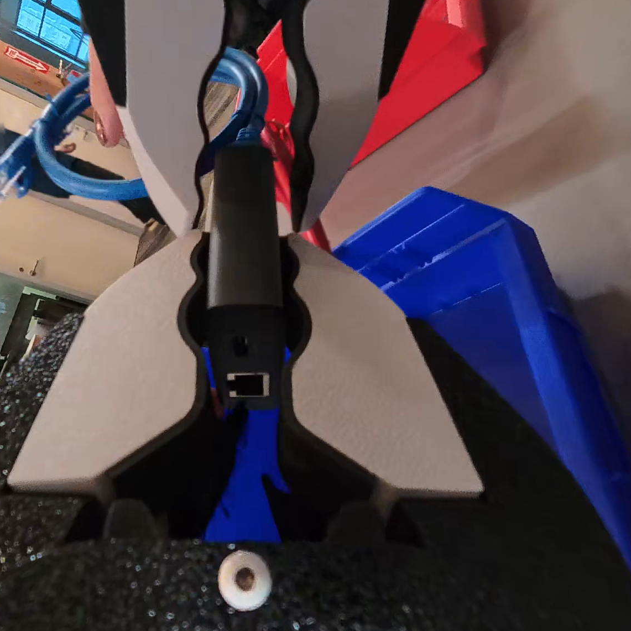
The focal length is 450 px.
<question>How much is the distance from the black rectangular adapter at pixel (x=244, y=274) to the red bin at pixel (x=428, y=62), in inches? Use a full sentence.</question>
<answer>From the black rectangular adapter at pixel (x=244, y=274) to the red bin at pixel (x=428, y=62) it is 13.8 inches.</answer>
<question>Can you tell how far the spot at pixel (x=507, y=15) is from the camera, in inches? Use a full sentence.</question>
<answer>From where the picture was taken, the spot at pixel (x=507, y=15) is about 15.1 inches away.</answer>
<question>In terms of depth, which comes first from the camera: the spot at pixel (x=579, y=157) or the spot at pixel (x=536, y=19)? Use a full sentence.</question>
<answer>In this photo, of the spot at pixel (x=579, y=157) and the spot at pixel (x=536, y=19), the one closer to the camera is the spot at pixel (x=579, y=157).</answer>
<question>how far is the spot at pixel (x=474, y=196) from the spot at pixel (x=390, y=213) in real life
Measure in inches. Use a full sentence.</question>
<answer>The spot at pixel (x=390, y=213) and the spot at pixel (x=474, y=196) sit about 4.8 inches from each other.</answer>
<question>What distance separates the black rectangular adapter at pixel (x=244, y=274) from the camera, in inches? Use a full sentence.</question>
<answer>Measured from the camera, the black rectangular adapter at pixel (x=244, y=274) is 3.8 inches away.</answer>
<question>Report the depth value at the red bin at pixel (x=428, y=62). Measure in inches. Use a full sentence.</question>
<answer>The distance from the camera to the red bin at pixel (x=428, y=62) is 14.4 inches.</answer>
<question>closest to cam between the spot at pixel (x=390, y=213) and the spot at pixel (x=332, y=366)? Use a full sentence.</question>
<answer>The nearer to the camera, of the spot at pixel (x=390, y=213) and the spot at pixel (x=332, y=366), is the spot at pixel (x=332, y=366).</answer>
